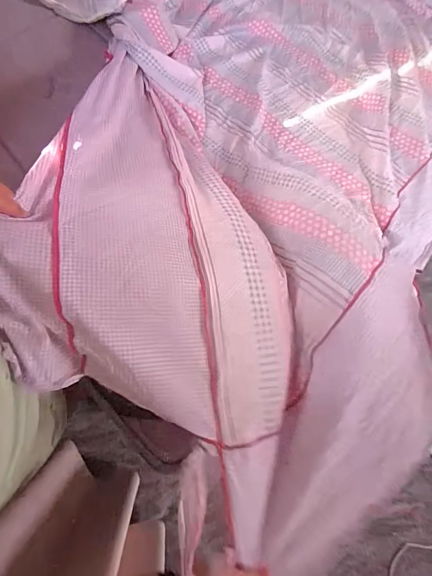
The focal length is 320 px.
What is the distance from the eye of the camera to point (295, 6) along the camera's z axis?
2.855 feet

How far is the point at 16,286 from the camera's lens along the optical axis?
15.43 inches

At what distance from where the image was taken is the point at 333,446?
55.2 centimetres

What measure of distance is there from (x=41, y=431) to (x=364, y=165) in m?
0.888

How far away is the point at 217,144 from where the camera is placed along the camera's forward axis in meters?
0.784

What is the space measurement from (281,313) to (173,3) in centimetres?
97.9

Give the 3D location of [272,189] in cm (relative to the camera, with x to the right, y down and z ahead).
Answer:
(12.9, -23.6, 72.3)

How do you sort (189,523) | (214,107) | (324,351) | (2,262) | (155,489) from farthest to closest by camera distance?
(155,489) → (214,107) → (324,351) → (189,523) → (2,262)

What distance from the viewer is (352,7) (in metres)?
0.872

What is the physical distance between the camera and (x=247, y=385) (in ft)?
1.735

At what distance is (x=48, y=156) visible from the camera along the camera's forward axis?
45.2 centimetres

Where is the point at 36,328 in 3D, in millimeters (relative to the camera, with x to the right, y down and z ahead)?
(-235, 48, 406)

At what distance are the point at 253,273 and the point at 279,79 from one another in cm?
64.8

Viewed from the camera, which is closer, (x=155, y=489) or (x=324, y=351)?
(x=324, y=351)

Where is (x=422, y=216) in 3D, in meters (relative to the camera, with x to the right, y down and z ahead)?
(0.496, -0.189, 0.822)

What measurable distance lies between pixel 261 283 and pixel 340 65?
0.764 meters

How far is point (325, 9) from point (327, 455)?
1.149m

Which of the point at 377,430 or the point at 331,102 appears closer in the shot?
the point at 377,430

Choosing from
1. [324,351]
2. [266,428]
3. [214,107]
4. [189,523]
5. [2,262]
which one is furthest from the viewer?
[214,107]

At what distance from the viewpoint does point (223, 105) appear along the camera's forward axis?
80.3 cm

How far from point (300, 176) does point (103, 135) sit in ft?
1.422

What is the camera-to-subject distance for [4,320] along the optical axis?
394 millimetres

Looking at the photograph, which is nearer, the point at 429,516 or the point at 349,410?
the point at 349,410
